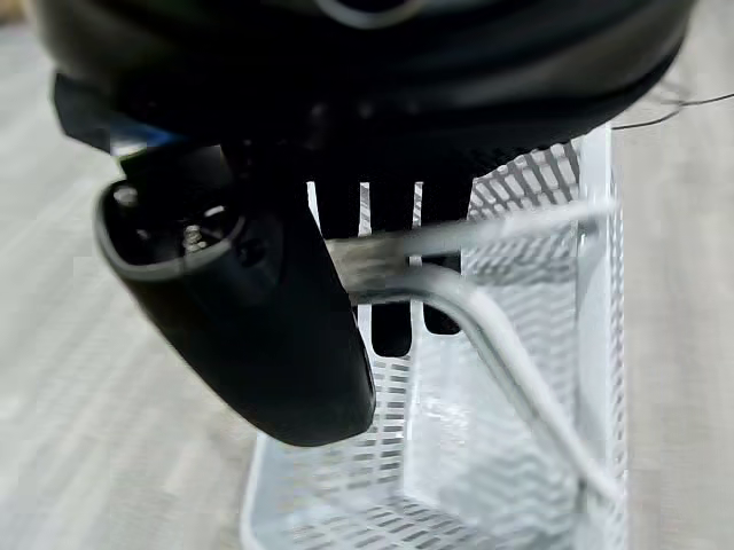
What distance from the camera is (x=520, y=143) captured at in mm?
60

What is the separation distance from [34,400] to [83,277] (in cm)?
30.9

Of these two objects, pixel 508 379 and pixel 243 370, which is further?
pixel 508 379

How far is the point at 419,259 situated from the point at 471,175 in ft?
0.116

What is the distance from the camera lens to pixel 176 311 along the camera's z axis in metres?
0.059

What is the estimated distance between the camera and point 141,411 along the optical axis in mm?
662

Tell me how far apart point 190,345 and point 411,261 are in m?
0.064

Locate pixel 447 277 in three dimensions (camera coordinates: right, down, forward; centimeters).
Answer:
(2.5, -0.3, 10.4)

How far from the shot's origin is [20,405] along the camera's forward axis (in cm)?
69.5

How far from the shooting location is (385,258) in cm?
10.2

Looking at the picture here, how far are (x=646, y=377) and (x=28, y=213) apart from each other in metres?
1.556

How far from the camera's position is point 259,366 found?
70mm

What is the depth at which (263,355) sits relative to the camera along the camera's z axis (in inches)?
2.68

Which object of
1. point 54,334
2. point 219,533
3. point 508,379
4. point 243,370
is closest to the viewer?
point 243,370

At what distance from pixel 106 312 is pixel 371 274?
0.933m

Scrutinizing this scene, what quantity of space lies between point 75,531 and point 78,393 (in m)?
0.256

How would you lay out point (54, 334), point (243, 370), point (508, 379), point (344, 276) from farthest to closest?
point (54, 334), point (508, 379), point (344, 276), point (243, 370)

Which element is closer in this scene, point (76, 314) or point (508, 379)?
point (508, 379)

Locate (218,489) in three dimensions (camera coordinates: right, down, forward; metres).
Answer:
(-0.242, 0.335, 0.568)

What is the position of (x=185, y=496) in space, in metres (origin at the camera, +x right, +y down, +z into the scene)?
(-0.297, 0.347, 0.568)

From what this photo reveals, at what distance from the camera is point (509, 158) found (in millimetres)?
66

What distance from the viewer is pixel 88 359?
741 millimetres

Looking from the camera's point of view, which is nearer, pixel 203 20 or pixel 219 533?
pixel 203 20
